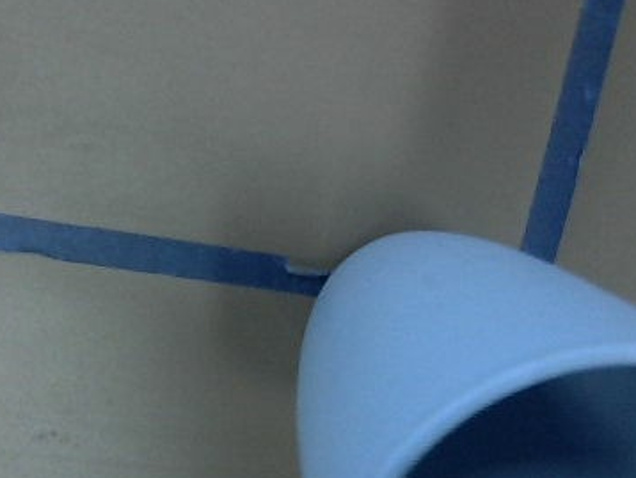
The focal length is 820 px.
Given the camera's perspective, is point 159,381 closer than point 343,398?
No

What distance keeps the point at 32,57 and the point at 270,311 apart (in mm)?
86

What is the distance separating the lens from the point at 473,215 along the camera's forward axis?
0.213 m

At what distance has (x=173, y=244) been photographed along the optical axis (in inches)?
8.21

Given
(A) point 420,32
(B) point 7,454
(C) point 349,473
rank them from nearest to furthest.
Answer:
(C) point 349,473 → (A) point 420,32 → (B) point 7,454

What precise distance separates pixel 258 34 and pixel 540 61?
69 millimetres

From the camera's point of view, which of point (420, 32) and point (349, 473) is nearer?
point (349, 473)

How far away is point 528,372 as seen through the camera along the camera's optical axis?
146 mm

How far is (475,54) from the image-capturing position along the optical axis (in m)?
0.201

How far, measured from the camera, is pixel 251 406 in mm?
222

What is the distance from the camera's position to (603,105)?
8.17 inches

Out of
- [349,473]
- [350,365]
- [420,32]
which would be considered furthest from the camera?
[420,32]

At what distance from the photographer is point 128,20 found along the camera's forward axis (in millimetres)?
193

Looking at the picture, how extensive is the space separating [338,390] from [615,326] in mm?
55

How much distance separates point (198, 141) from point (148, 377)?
2.55 inches

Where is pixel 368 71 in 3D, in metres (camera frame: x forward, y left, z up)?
(0.201, -0.012, 0.040)

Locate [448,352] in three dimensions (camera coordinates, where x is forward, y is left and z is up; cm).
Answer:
(15.3, -2.4, -2.1)

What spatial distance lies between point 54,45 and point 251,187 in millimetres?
57

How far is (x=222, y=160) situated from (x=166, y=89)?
2.2 cm

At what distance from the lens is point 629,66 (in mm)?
205

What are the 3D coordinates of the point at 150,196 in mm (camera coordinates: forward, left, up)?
(205, 42, 11)

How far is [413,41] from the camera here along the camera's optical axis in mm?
200
